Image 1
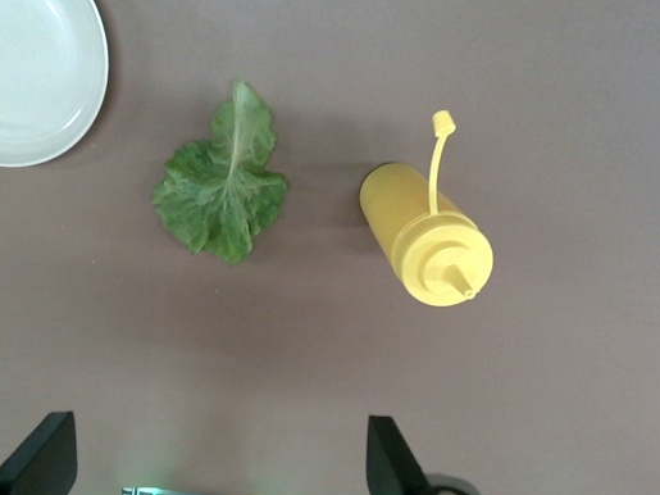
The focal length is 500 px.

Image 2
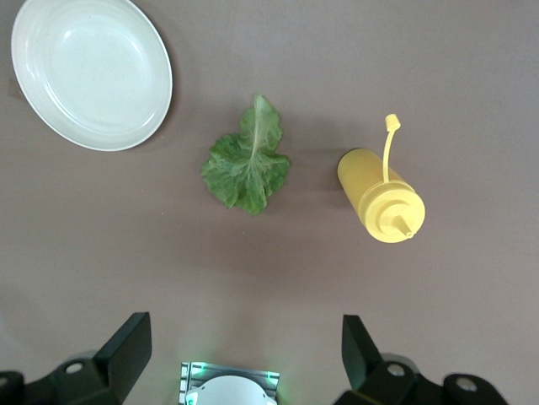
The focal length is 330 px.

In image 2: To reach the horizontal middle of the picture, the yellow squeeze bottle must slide left.
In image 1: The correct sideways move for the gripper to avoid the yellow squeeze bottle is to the left.
